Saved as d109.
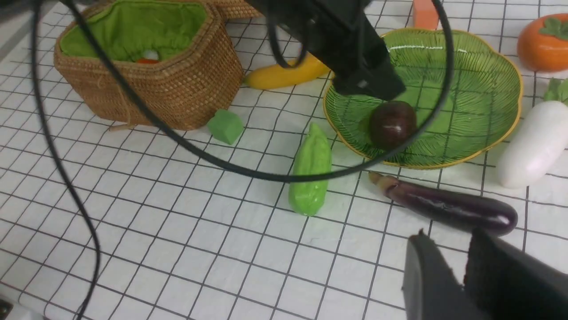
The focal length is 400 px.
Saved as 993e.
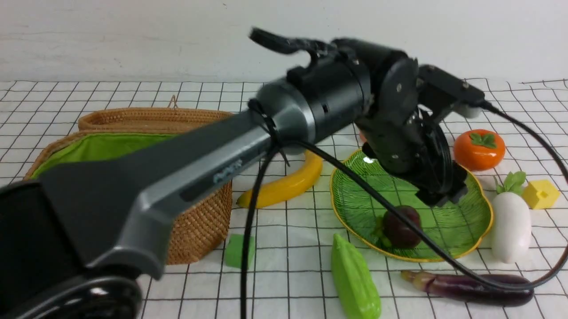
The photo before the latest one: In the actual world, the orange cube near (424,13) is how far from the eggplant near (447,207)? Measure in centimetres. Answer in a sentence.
Measured point to point, the orange cube near (424,13) and the eggplant near (447,207) are 33.7 cm apart.
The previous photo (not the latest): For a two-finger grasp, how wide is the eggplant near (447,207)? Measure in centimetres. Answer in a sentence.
To grasp the eggplant near (447,207), the gripper must open about 3.6 cm.
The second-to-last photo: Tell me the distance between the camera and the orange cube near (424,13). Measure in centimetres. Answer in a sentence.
The orange cube near (424,13) is at a depth of 62.4 cm.
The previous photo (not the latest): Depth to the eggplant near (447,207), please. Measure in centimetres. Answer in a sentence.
Looking through the camera, the eggplant near (447,207) is about 44.1 cm away.
